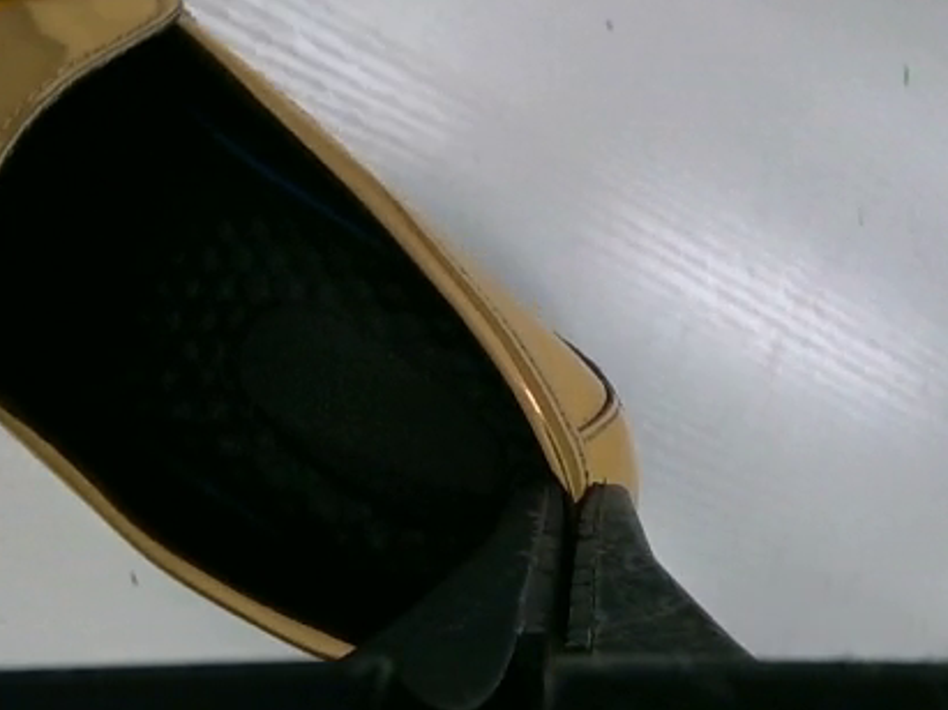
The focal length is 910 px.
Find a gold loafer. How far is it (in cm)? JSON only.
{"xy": [128, 247], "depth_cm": 19.5}
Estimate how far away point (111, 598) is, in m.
0.240
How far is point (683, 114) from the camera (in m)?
0.254
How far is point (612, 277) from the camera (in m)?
0.259
